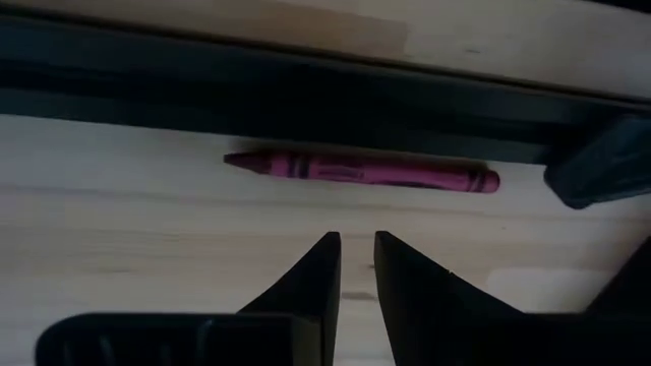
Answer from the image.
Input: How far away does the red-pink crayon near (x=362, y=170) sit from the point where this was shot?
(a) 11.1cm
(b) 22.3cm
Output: a
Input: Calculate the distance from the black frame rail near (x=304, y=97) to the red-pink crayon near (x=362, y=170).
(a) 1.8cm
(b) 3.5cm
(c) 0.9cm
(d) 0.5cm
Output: b
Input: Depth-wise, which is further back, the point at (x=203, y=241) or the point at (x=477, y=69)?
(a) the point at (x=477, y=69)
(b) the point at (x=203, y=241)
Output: b
